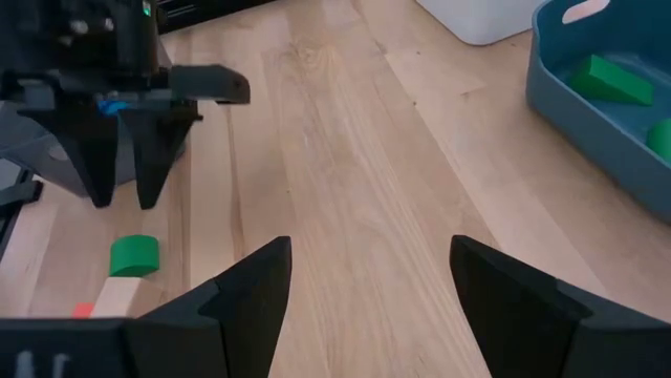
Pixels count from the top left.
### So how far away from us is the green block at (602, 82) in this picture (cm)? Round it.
about 29 cm

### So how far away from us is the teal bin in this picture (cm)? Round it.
about 30 cm

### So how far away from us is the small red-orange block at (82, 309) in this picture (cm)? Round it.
about 25 cm

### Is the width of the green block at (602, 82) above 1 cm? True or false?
true

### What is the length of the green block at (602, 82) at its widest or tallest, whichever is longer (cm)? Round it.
about 6 cm

